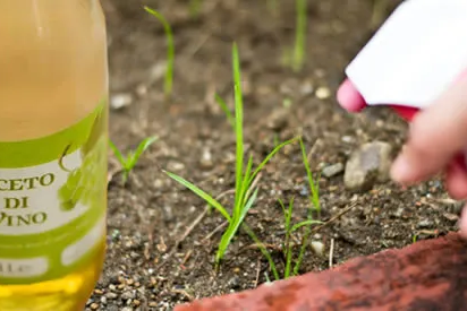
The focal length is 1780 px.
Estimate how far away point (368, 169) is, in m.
1.022
